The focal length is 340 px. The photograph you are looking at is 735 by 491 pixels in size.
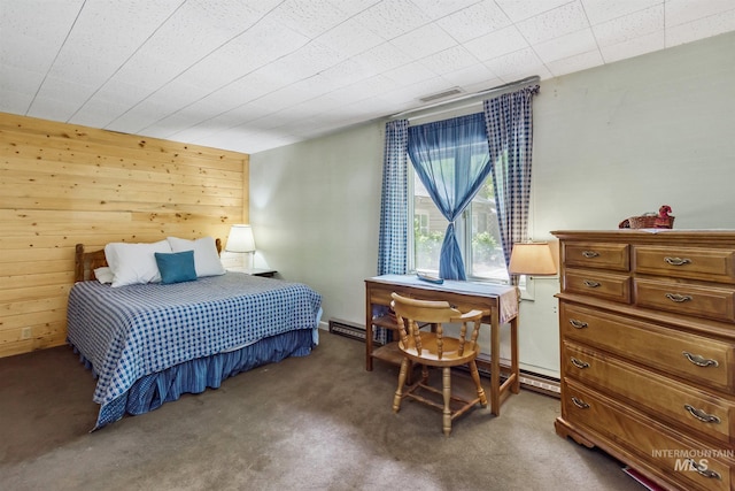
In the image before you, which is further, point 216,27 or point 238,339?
point 238,339

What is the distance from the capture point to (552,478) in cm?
166

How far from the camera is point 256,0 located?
165cm

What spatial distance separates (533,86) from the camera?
2531 mm

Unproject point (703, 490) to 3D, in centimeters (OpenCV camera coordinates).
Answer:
(134, 97, 137)

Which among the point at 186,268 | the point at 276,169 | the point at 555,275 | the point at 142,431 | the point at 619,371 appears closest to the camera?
the point at 619,371

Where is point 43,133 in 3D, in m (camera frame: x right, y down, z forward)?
(-3.20, -1.10, 3.40)

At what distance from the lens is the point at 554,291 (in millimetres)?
2488

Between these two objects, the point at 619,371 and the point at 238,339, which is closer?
the point at 619,371

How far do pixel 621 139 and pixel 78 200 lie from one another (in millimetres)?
4879

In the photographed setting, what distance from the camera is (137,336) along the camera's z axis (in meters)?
2.20

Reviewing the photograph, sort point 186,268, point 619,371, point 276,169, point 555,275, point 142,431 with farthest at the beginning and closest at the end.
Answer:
1. point 276,169
2. point 186,268
3. point 555,275
4. point 142,431
5. point 619,371

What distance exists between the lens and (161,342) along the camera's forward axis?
232cm

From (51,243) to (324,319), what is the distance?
2897 millimetres

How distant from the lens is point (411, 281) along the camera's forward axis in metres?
2.83

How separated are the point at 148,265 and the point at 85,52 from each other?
2019 millimetres

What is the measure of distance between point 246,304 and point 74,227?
2308 mm

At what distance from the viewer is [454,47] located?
2074mm

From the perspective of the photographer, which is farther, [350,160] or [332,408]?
[350,160]

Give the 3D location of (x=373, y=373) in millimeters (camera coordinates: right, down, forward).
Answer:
(53, 1065, 2879)

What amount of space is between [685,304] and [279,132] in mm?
3707

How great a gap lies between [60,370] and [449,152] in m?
3.80

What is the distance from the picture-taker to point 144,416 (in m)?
2.23
